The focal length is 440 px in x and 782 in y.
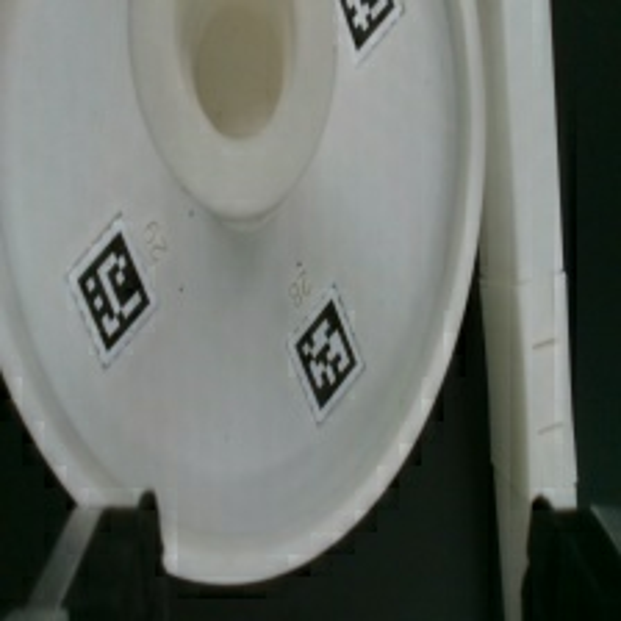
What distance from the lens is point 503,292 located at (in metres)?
0.188

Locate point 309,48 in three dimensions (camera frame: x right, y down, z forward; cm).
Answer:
(-0.1, -3.0, 9.2)

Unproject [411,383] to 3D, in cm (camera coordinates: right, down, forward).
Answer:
(4.2, 1.9, 19.0)

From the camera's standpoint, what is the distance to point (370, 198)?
0.191 metres

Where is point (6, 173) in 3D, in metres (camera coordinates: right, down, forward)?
(-0.117, -0.028, 0.167)

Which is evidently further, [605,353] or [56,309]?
[605,353]

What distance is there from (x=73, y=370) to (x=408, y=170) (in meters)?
0.146

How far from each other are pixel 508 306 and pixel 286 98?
130 millimetres

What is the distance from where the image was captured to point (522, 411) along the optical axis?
7.29 inches

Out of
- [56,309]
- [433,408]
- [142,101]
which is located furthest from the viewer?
[433,408]

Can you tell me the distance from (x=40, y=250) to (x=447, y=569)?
0.635ft

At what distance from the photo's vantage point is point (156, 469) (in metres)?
0.182

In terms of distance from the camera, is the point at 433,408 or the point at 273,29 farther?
the point at 433,408

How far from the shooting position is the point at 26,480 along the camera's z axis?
17.9cm

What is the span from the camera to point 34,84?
16.9cm

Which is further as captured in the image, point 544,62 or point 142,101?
point 544,62

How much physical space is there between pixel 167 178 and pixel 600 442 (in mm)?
216

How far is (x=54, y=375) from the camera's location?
17.1 centimetres

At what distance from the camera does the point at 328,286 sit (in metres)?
0.190

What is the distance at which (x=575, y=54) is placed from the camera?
207 mm

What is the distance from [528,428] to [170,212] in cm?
15.6

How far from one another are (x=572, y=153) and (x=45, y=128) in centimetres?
23.0

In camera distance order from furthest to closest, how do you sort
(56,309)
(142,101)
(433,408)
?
(433,408) → (56,309) → (142,101)
